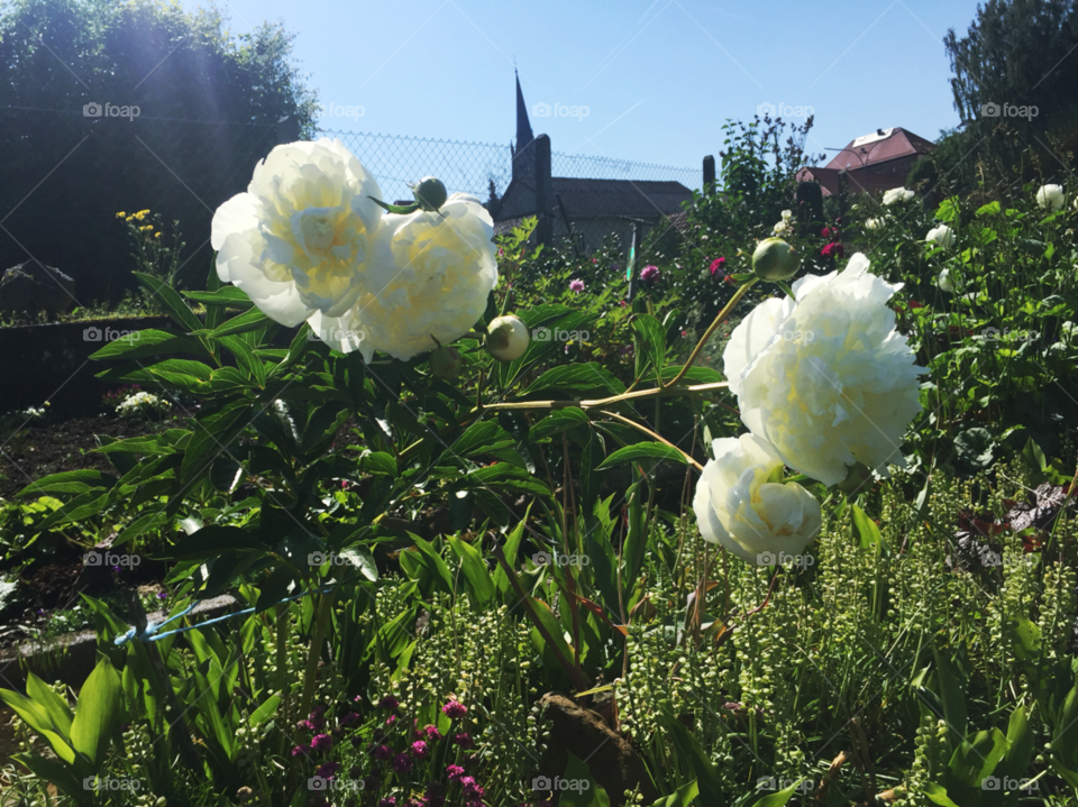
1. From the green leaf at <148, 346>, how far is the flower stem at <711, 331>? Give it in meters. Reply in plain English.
Close to 0.462 m.
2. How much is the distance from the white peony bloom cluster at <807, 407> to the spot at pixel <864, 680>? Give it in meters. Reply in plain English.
Around 0.649 m.
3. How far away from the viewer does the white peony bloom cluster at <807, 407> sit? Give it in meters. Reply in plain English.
It's 0.560 m away.
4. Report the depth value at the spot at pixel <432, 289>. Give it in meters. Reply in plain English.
It's about 0.620 m away.
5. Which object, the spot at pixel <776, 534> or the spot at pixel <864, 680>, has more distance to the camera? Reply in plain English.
I'd go with the spot at pixel <864, 680>.
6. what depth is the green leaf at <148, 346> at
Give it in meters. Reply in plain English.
0.731 m or so.
